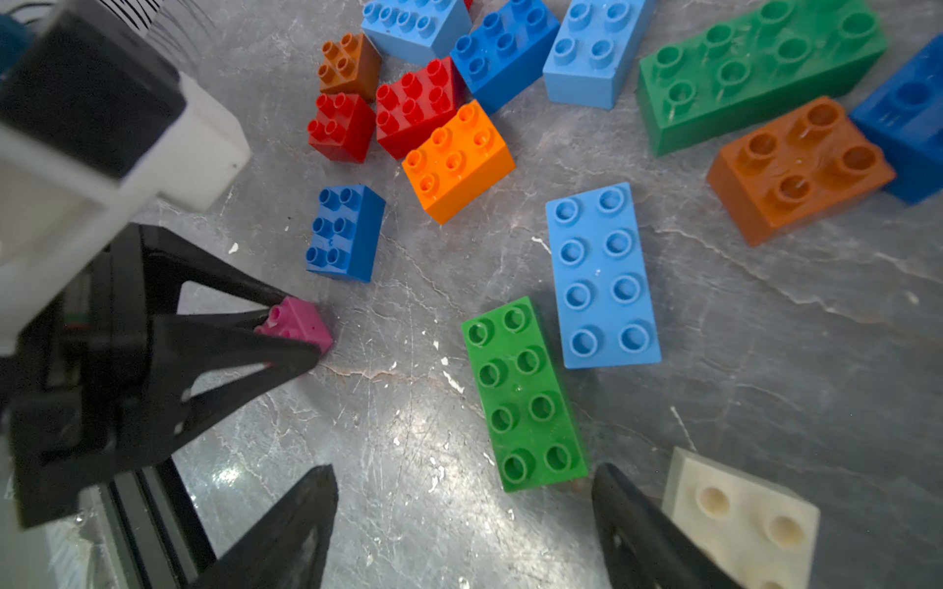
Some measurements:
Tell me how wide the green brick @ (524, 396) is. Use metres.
0.032 metres
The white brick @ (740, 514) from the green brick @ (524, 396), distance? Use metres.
0.068 metres
